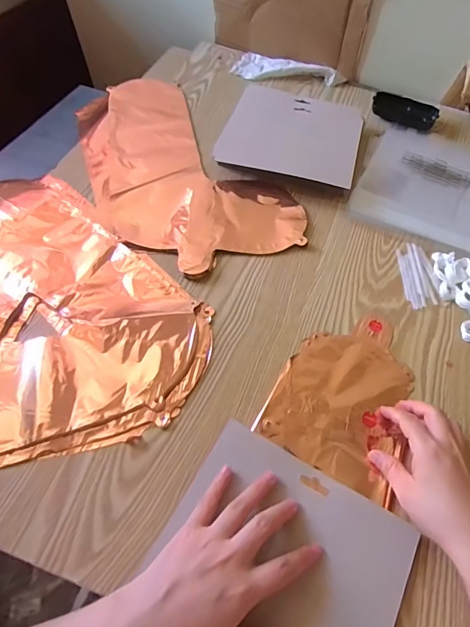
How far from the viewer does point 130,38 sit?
3.435 ft

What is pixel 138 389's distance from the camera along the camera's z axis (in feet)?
1.452

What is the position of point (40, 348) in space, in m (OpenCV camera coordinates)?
(-0.201, 0.033, 0.476)

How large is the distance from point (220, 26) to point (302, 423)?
0.736 meters

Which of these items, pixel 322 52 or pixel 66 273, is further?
pixel 322 52

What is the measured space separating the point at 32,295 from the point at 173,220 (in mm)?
182

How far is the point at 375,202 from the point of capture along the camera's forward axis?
0.573 metres

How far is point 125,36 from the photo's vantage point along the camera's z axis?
1.034 m

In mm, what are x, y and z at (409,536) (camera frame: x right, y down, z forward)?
(151, 189, 372)

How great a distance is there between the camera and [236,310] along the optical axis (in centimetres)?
49.3

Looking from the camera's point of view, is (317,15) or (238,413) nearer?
(238,413)

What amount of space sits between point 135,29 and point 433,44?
2.552 feet

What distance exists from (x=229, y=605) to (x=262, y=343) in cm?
22.6

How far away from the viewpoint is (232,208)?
56.1cm

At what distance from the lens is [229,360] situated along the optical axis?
46.3 centimetres

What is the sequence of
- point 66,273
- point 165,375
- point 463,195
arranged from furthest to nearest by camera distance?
point 463,195 → point 66,273 → point 165,375

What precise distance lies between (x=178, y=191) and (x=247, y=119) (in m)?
0.163

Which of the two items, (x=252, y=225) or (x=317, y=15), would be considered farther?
(x=317, y=15)

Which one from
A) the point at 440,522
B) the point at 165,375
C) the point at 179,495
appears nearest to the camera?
the point at 440,522

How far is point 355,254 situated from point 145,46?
3.083ft

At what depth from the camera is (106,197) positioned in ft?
1.899

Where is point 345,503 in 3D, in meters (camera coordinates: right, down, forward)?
(0.101, 0.168, 0.392)

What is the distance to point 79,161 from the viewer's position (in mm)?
620
